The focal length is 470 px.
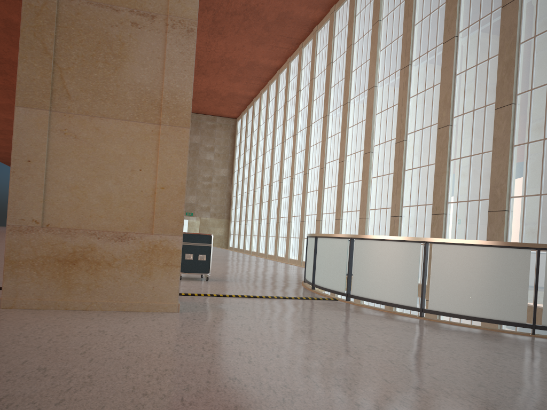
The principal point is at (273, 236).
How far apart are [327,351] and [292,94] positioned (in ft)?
118

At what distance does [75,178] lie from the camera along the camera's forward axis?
27.9ft

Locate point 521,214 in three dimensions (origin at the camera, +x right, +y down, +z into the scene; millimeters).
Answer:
(7829, -683, 14915)

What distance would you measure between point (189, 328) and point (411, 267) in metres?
5.46

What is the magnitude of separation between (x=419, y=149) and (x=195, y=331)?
16.3m

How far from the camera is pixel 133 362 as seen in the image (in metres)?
5.43

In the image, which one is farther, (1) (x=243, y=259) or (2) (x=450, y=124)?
(1) (x=243, y=259)

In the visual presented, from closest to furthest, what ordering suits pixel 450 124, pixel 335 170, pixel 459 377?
pixel 459 377, pixel 450 124, pixel 335 170

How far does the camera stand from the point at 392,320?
9.76 m

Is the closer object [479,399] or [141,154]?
[479,399]

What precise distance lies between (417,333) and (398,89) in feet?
56.6

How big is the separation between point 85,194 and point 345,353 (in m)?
5.40

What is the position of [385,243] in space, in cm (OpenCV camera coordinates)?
(267, 17, 1128)

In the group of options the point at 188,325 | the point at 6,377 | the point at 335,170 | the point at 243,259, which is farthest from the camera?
the point at 243,259

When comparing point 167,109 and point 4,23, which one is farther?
point 4,23

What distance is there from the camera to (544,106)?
14354 millimetres

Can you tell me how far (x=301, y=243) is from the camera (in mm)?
34812

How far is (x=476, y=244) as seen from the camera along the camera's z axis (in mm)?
9649

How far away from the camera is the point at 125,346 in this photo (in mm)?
6114

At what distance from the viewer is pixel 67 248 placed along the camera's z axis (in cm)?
847

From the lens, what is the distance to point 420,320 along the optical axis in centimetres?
1001

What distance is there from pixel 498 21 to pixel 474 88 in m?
2.31

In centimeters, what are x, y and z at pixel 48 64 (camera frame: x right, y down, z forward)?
(-398, -302, 835)
